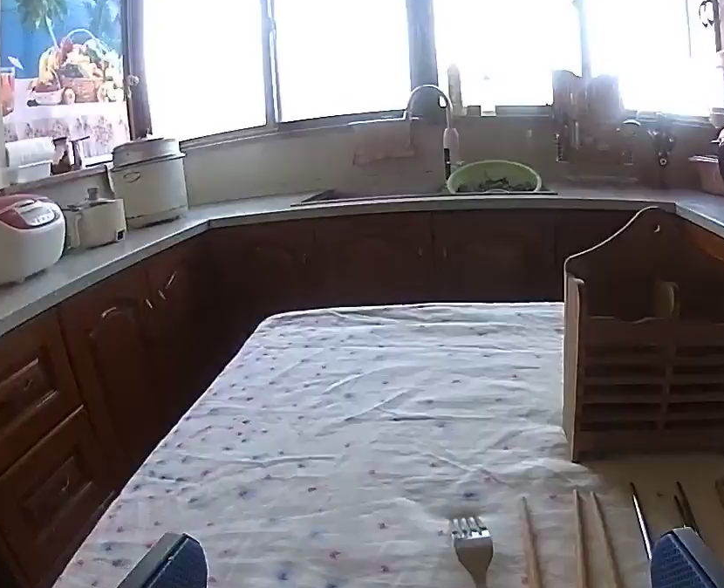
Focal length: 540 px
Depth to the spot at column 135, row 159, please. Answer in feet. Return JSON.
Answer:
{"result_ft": 5.6}
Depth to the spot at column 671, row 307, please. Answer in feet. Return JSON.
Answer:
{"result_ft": 1.1}
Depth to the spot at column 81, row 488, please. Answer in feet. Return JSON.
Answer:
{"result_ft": 3.4}
